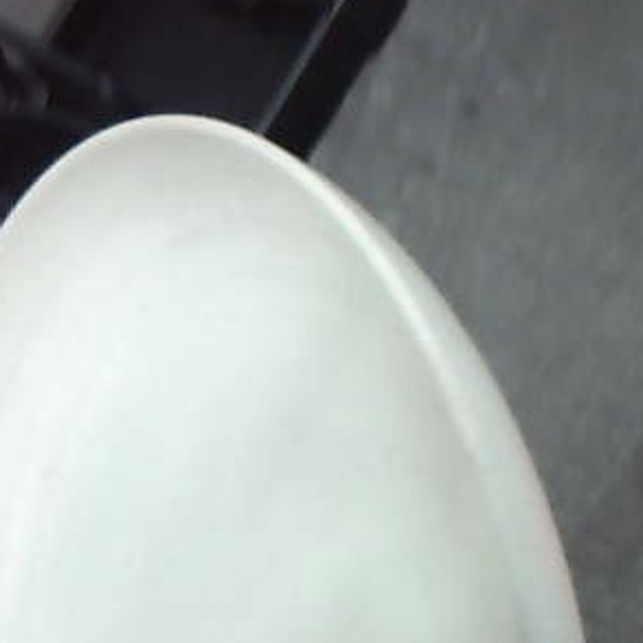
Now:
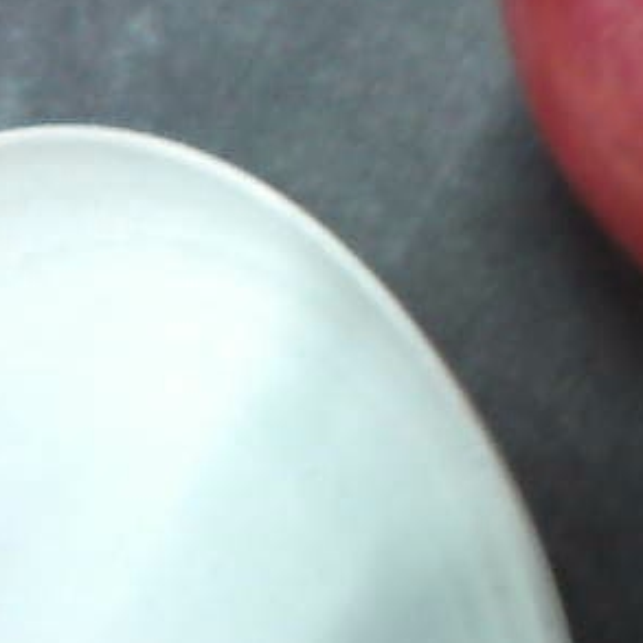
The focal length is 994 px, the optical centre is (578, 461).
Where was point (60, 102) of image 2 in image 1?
hidden
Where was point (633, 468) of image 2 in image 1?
out of view
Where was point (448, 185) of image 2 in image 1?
[627, 461]
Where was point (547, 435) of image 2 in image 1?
out of view
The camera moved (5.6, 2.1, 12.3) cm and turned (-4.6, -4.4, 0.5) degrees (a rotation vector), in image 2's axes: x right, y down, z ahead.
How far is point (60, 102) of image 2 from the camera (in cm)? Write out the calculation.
Match in image 1: hidden, so can't triangulate
Estimated depth ≈ 19.3 cm
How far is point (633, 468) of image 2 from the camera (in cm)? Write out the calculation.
Match in image 1: out of view, so can't triangulate
Estimated depth ≈ 14.5 cm
